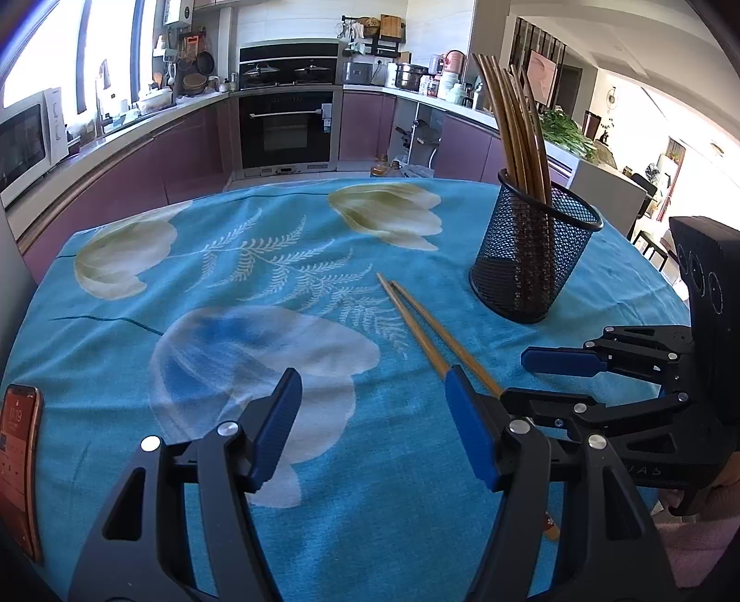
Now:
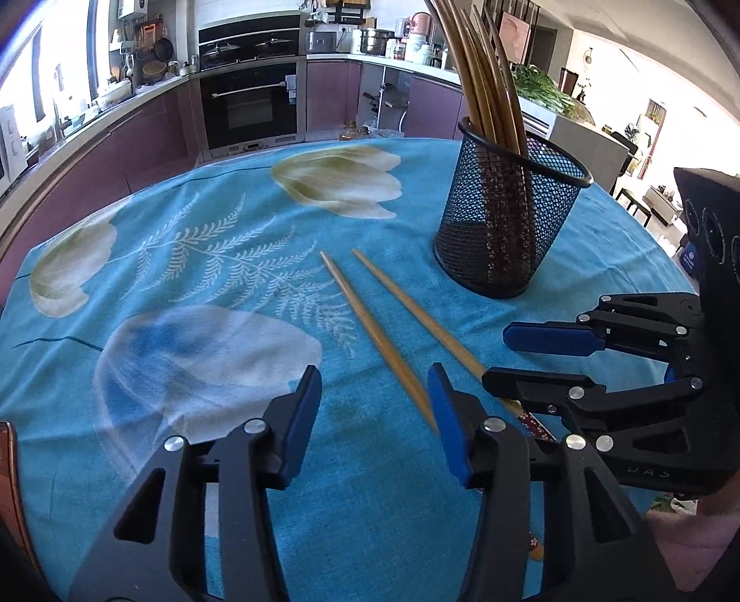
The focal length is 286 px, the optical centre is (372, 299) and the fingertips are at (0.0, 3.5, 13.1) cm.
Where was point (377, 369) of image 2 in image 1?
[425, 370]
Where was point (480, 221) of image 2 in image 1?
[510, 257]
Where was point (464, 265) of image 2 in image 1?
[495, 293]
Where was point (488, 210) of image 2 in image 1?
[518, 248]
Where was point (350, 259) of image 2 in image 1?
[401, 282]
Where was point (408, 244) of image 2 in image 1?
[448, 273]
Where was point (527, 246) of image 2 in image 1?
[547, 279]
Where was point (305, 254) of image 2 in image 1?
[363, 274]
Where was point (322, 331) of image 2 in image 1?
[380, 337]
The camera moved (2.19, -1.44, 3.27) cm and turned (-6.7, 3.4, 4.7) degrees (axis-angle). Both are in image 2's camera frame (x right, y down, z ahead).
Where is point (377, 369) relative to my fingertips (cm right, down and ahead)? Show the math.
Same point in image 1: (425, 370)
Lens distortion: small
Corrected for the turn = (425, 370) rotated by (6.7, -3.4, -4.7) degrees = (411, 331)
Disparity in y = 331 - 369 = -38 px
Pixels from centre = 331 - 299 = 32 px
Depth = (focal length · move down - pixels from centre · move ahead) / disparity = (286 · (-1.44) - 32 · 3.27) / (-38) = (-411.84 - 104.64) / (-38) = -516.48 / (-38) = 13.6 cm
Right of the camera = (x - centre x) · depth / focal length = (377 - 372) · 13.6 / 286 = 0.2 cm
Down from the camera = (y - centre y) · depth / focal length = (369 - 299) · 13.6 / 286 = 3.3 cm
From the fingertips = (right, down, depth) - fingertips = (0.2, 3.3, 13.6) - (0.0, 3.5, 13.1) = (0.2, -0.2, 0.5) cm
If I closed now, would that point be between the fingertips? maybe
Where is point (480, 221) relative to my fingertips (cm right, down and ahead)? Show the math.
Same point in image 1: (510, 257)
Lens distortion: small
Corrected for the turn = (510, 257) rotated by (6.7, -3.4, -4.7) degrees = (488, 213)
Disparity in x = 488 - 480 = 8 px, too small to triangulate
Depth ≈ 15.4 cm
Right of the camera ≈ 6.3 cm
Down from the camera ≈ -4.5 cm
From the fingertips = (right, down, depth) - fingertips = (6.3, -4.5, 15.4) - (0.0, 3.5, 13.1) = (6.3, -8.0, 2.3) cm
If I closed now, would that point be between the fingertips? no
